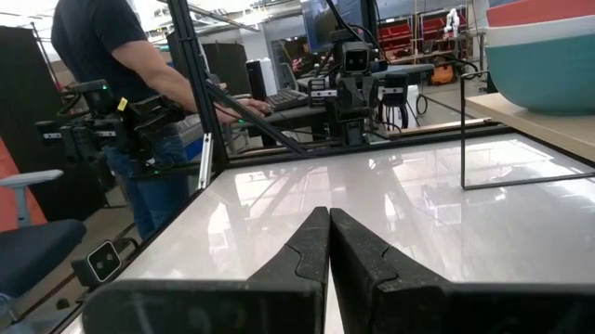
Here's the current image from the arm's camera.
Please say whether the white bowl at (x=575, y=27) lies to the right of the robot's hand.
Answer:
yep
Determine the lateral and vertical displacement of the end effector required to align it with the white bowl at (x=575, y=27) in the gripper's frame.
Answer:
right by 21.5 centimeters, then up by 7.8 centimeters
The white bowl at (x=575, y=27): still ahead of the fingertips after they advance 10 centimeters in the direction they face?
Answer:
yep
